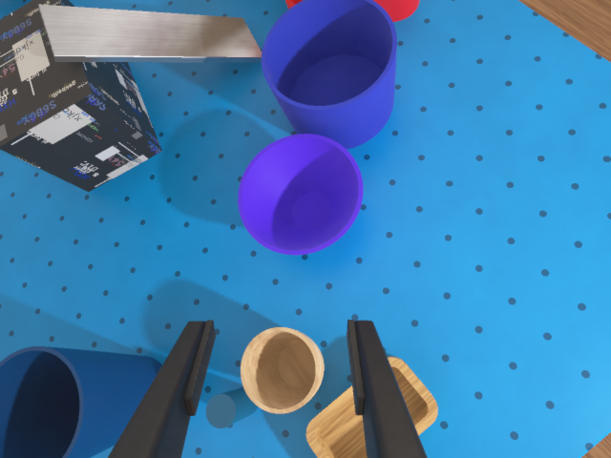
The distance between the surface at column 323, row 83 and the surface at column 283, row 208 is 11.4cm.
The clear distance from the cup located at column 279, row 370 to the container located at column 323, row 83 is 14.0cm.
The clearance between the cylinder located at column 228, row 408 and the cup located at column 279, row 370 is 1.2cm.
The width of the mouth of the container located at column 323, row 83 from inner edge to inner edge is 8.7cm.
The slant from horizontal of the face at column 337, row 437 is 0 deg.
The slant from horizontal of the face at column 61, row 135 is 90 deg.
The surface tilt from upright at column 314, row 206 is 90 deg.
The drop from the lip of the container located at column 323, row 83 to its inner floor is 6.1cm.
